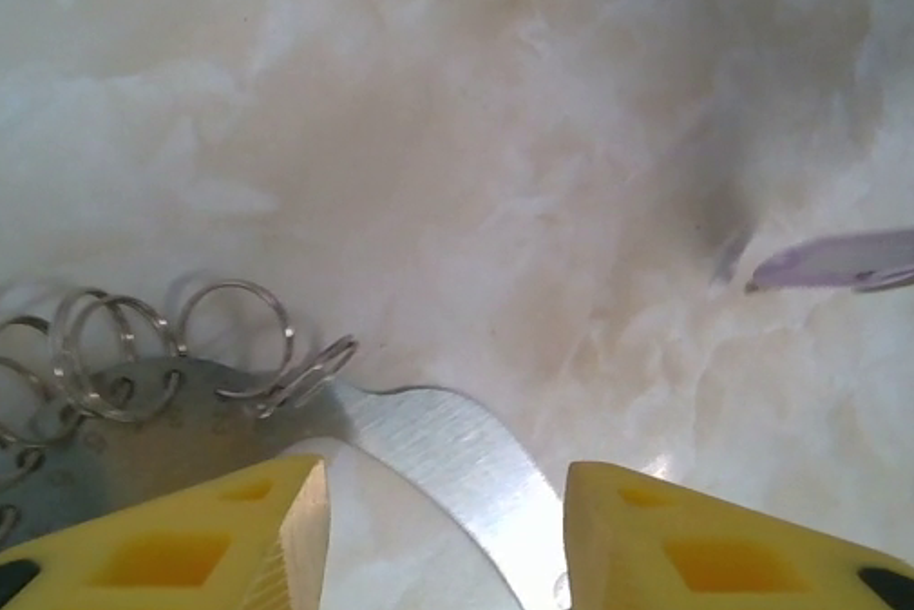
Question: If you stood opposite the camera facing the lens, which side is the lilac tag seen at (894,254) on, left or right?
a) left
b) right
Answer: a)

Question: Would lifting the lilac tag seen at (894,254) straight up in the picture leave it on the left side of the image?
a) yes
b) no
Answer: b)

